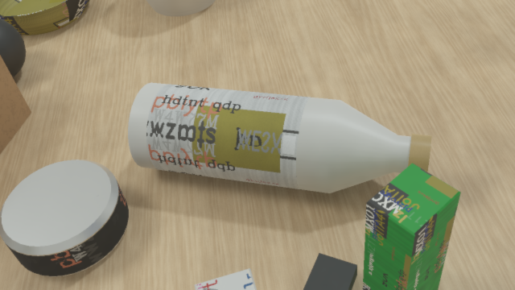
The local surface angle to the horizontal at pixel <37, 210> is 0°.
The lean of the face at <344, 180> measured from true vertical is 5°.
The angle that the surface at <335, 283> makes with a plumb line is 90°.
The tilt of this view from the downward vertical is 45°.
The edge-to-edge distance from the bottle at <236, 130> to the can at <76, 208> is 0.019 meters.
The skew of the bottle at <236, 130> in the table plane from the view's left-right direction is 16°.
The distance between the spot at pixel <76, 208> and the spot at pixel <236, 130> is 0.123 meters.
